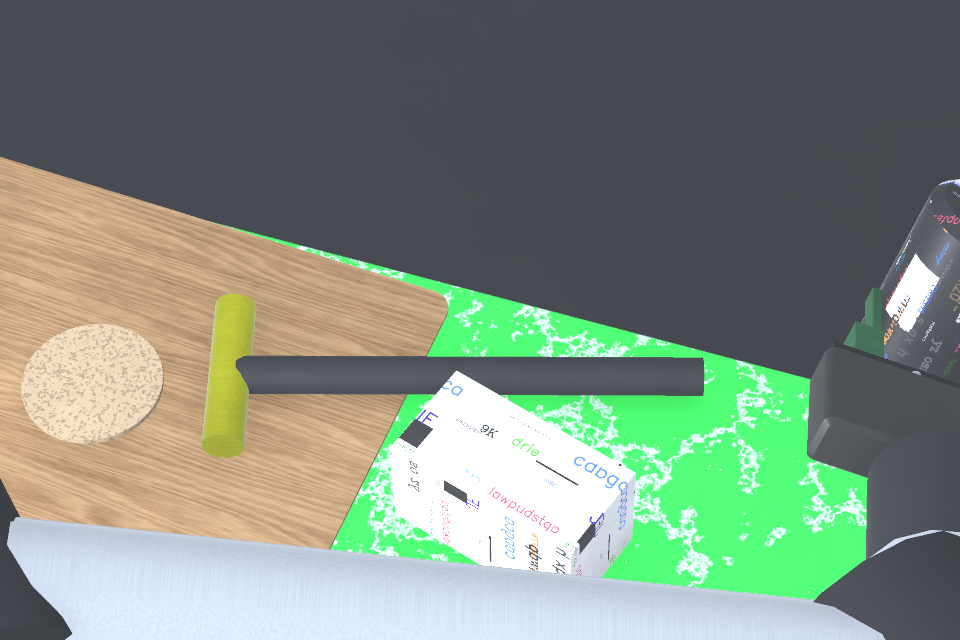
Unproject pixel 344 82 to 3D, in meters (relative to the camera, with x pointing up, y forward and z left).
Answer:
(0.199, 2.086, 0.114)

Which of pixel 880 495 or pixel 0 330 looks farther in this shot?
pixel 0 330

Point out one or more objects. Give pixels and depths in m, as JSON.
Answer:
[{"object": "hammer", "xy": [407, 375], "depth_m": 1.583}]

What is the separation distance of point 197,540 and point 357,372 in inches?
21.48

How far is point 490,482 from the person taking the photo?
4.840 feet

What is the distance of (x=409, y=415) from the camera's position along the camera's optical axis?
1.597 meters

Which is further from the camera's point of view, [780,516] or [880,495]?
[780,516]

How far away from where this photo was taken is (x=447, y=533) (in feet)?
5.008

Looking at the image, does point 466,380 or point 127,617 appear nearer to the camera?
point 127,617

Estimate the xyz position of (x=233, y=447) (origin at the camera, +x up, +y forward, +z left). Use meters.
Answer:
(-0.080, 1.567, 0.155)

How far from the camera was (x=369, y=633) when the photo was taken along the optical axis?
1.024m

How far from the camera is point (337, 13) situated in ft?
6.622

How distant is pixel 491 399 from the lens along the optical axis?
1510 millimetres

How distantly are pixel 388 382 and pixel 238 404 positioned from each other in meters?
0.096

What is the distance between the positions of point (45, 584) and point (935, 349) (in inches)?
19.90

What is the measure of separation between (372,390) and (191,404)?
0.118 metres

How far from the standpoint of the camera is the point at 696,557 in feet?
5.022

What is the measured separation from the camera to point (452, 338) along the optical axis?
64.26 inches
